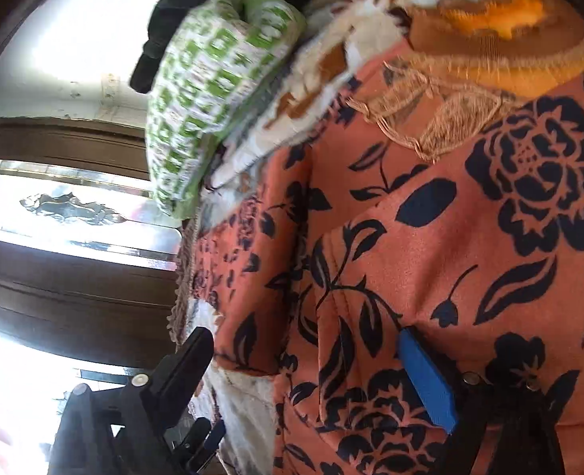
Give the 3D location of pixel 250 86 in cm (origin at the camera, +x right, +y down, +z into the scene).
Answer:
(-5.9, -20.7, 28.7)

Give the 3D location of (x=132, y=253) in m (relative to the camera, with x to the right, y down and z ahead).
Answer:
(-0.630, 0.047, 0.817)

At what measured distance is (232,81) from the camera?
275 mm

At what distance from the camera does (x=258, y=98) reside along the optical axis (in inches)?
12.52

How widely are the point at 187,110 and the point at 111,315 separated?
2.725ft

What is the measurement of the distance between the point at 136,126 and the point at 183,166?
0.75 meters

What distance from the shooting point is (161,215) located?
2.997 ft

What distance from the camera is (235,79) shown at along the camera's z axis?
0.891 feet

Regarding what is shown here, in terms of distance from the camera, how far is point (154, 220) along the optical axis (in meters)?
0.90

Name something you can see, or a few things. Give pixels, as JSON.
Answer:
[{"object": "embroidered brown-and-orange neckline", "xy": [494, 26]}]

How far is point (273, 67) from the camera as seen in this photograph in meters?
0.26

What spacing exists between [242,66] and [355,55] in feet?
0.50

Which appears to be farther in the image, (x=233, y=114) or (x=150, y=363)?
(x=150, y=363)

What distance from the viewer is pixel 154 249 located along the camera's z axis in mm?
881

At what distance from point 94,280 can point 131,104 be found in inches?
30.16

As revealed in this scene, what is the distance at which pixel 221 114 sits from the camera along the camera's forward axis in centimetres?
32.6

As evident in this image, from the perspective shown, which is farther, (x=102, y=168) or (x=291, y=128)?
(x=102, y=168)
